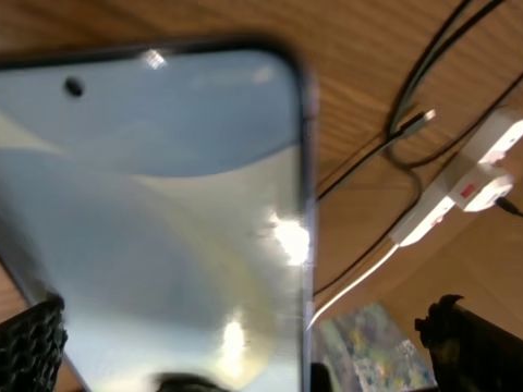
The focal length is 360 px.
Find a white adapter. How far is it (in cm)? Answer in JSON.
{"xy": [471, 183], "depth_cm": 38.5}
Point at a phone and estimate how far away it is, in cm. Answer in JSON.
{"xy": [120, 156], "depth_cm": 6.2}
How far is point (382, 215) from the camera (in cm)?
42.8
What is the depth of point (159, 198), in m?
0.066
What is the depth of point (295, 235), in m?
0.068
